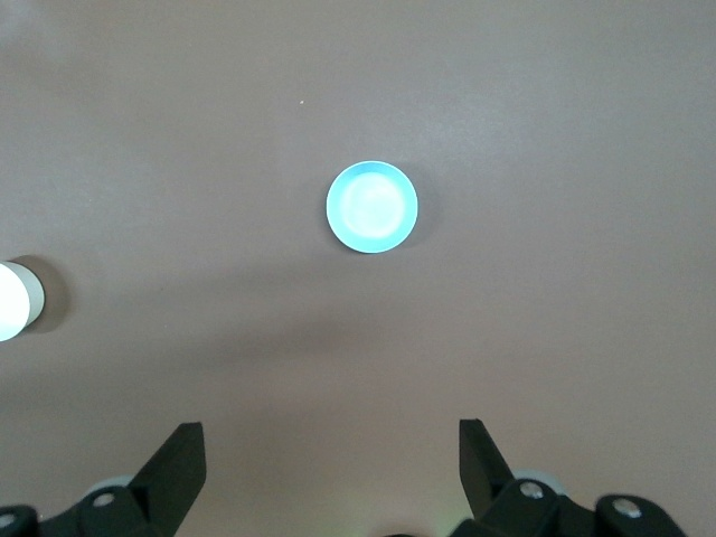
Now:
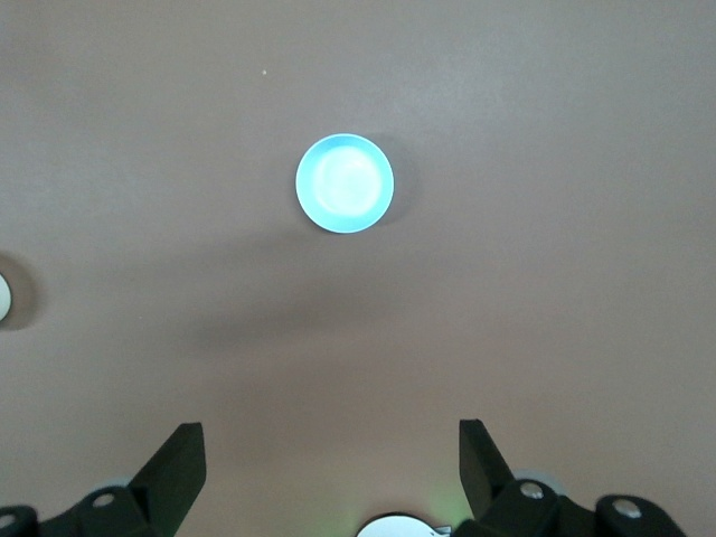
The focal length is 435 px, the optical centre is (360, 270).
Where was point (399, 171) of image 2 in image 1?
[423, 198]
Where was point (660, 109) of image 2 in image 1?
[665, 152]
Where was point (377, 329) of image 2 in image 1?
[394, 347]
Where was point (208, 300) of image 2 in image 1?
[233, 312]
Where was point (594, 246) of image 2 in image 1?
[603, 276]
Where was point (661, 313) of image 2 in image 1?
[666, 344]
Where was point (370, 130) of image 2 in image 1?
[397, 159]
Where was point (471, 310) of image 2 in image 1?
[485, 332]
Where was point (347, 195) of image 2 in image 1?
[372, 218]
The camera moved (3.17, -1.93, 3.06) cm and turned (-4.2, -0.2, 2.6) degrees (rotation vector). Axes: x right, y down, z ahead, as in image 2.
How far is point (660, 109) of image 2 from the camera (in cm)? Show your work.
Same point in image 1: (665, 152)
Lens distortion: small
Without the rotation = (665, 152) rotated by (4.2, 0.2, -2.6) degrees = (668, 102)
Disparity in x = 668 - 660 = 8 px, too small to triangulate
Depth by eye: about 53.1 cm
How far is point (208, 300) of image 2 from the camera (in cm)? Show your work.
Same point in image 1: (233, 312)
Lens distortion: small
Without the rotation = (233, 312) rotated by (4.2, 0.2, -2.6) degrees = (237, 286)
Disparity in x = 237 - 208 = 29 px
Pixels from centre = 237 - 360 = -123 px
Depth = (focal length * move right - pixels from centre * move ahead) / disparity = (435 * 3.17 - (-123) * 3.06) / 29 = (1378.95 - (-376.38)) / 29 = 1755.33 / 29 = 60.5 cm
